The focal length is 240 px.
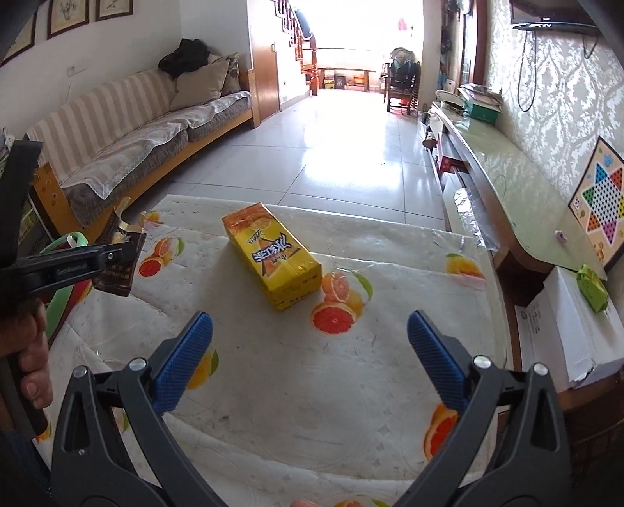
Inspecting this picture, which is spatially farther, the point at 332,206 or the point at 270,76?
the point at 270,76

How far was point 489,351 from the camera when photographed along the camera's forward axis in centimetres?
17.1

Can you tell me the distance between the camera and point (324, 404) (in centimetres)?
16.0

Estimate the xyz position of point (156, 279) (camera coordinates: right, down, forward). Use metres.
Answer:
(-0.193, 0.043, 0.254)

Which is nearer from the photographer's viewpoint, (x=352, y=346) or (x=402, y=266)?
(x=352, y=346)

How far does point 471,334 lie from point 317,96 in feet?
12.176

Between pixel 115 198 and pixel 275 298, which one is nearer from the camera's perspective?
pixel 275 298

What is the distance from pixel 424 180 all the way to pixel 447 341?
141.3 cm

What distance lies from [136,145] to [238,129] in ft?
4.165

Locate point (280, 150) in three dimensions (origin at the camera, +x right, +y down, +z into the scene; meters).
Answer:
(-0.213, -0.659, 1.591)

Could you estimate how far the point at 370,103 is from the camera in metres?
2.794

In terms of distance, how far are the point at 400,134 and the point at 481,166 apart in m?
1.521

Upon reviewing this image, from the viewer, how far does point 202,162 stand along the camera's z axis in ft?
5.085

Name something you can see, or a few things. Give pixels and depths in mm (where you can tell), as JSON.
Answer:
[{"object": "long low cabinet", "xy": [507, 187], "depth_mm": 486}, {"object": "white box", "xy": [565, 332]}, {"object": "green packet", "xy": [592, 286]}]

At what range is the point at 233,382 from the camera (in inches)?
6.84

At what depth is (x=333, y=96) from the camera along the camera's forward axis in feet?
10.200

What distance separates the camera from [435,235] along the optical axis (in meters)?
0.292

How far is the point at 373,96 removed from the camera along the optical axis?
321.6 cm
